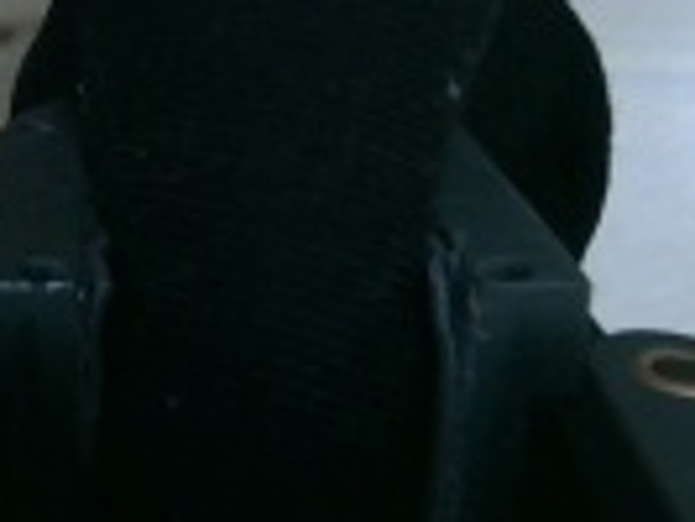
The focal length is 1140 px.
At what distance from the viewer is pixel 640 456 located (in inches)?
2.72

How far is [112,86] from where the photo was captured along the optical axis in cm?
8.1

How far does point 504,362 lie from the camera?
0.08 metres

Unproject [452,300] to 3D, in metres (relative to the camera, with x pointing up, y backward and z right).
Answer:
(-0.002, -0.082, 0.007)

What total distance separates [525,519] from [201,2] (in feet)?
0.14

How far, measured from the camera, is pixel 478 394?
0.264 ft

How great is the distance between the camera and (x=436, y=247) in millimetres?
85

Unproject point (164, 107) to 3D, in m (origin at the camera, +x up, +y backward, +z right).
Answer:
(0.011, -0.080, -0.013)

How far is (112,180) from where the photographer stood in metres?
0.08

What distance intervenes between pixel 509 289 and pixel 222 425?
0.02 metres

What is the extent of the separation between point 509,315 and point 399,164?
0.49 inches

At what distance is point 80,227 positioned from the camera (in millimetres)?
82

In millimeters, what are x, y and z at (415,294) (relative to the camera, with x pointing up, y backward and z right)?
(-2, -83, 4)

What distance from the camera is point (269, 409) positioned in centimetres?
8.1

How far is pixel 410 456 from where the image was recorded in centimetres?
8.5

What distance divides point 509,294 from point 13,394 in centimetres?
3.4
